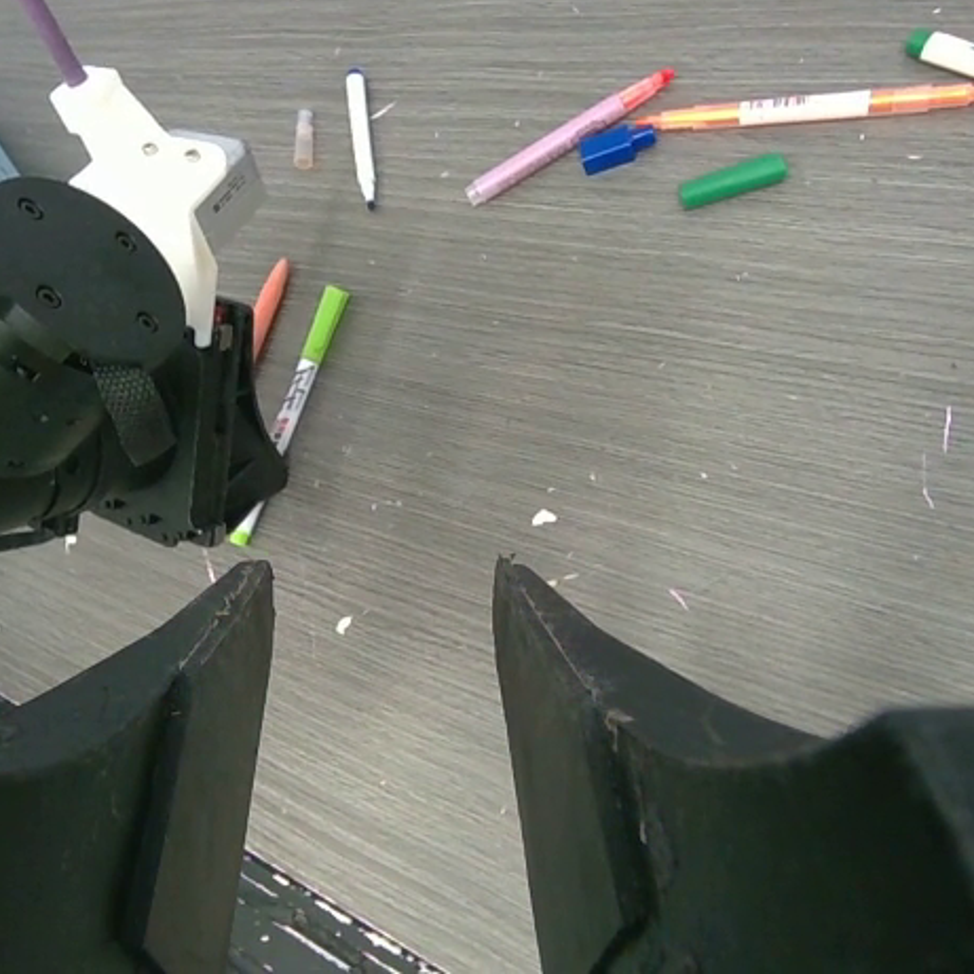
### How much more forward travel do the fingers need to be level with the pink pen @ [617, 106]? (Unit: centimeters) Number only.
28.7

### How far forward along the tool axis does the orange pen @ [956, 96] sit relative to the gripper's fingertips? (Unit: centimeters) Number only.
23.2

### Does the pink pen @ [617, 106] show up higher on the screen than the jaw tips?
yes

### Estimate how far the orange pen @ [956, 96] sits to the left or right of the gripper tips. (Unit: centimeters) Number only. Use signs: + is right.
+22.0

